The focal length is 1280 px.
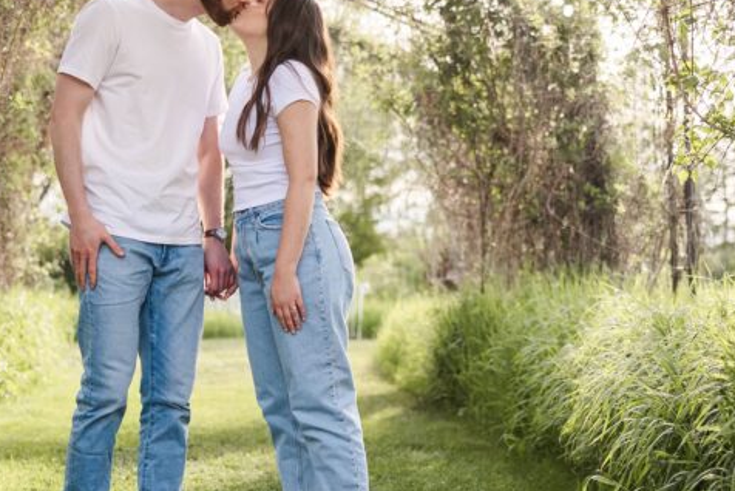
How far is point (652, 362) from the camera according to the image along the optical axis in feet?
13.9

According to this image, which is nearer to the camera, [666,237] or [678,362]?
[678,362]

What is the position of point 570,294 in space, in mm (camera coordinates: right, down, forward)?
(1047, 248, 6699)

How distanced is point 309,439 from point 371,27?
6.11 metres

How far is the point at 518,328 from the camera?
21.5 ft

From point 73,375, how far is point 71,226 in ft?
20.3

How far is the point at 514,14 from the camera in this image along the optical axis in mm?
8293

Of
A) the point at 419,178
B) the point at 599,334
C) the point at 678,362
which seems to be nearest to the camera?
the point at 678,362

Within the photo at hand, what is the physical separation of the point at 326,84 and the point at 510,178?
5.40 meters

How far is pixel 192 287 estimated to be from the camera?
3.39 metres

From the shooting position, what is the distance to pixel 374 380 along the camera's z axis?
9363mm

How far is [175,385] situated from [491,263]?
547 centimetres

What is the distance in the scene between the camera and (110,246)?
3215mm

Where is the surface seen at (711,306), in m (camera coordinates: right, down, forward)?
(1.22, 0.22, 4.65)

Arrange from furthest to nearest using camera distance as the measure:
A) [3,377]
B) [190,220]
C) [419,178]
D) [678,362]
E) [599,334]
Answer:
[419,178] > [3,377] > [599,334] > [678,362] > [190,220]

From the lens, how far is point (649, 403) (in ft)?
12.6

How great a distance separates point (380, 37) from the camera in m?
9.05

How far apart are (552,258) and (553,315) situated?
2.40 metres

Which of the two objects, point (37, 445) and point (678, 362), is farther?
point (37, 445)

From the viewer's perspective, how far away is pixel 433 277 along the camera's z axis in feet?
35.0

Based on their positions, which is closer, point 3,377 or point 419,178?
point 3,377

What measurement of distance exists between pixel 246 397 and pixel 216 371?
73.8 inches

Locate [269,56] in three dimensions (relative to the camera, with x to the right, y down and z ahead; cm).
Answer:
(-25, -49, 326)
